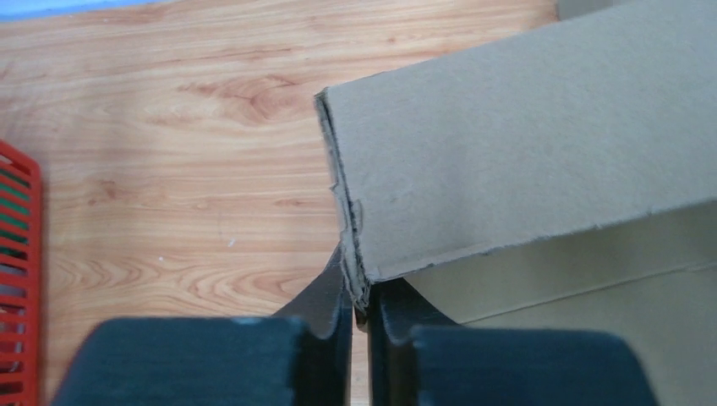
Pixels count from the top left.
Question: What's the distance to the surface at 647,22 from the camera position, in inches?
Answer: 3.8 inches.

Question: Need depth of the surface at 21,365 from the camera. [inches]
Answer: 10.7 inches.

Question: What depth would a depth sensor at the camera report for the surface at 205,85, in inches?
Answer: 14.5 inches.

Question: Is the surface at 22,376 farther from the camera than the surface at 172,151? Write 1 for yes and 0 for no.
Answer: 0

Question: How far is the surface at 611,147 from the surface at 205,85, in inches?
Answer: 14.7 inches.

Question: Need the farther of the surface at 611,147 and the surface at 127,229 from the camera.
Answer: The surface at 127,229.

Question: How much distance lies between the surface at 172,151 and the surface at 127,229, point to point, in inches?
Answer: 3.2 inches.

